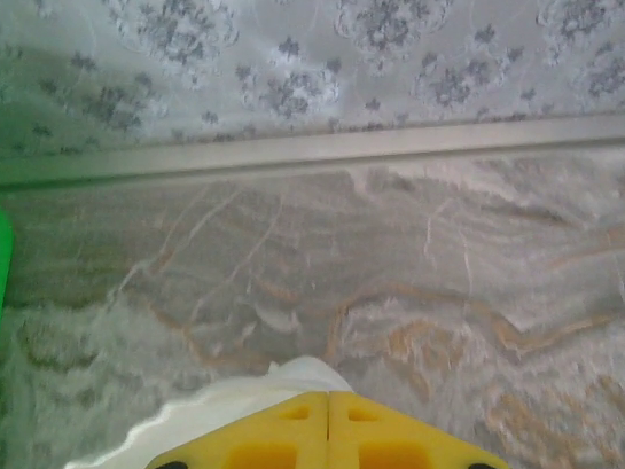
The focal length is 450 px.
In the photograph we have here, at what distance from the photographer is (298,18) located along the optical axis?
241 mm

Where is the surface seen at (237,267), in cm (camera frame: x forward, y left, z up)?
(30.2, 5.0, -2.2)

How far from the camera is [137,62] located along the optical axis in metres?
0.260

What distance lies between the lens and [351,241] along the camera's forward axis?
1.011 ft

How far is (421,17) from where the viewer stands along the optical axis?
24.8 cm

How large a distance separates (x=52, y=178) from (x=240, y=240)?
14.3 cm

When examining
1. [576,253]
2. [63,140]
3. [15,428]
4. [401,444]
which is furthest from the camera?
[63,140]

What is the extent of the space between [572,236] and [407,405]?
0.166m

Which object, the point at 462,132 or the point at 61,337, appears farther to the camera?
the point at 462,132

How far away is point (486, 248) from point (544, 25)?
0.460ft

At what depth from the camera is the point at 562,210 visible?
31.7 cm

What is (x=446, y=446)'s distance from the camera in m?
0.066

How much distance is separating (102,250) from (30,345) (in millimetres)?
73

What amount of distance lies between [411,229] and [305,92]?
117 millimetres

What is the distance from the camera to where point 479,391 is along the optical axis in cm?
27.8

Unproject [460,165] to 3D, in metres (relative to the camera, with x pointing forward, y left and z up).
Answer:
(0.328, -0.108, 0.050)

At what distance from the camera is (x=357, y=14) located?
0.241 metres

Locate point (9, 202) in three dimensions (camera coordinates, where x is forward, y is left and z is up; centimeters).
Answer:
(31.4, 21.0, 2.2)

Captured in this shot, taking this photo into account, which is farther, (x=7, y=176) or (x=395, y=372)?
(x=7, y=176)

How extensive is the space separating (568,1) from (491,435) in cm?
25.4

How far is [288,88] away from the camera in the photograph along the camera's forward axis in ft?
0.973

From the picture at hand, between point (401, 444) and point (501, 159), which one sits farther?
point (501, 159)

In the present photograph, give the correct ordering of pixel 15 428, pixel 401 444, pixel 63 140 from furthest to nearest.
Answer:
1. pixel 63 140
2. pixel 15 428
3. pixel 401 444
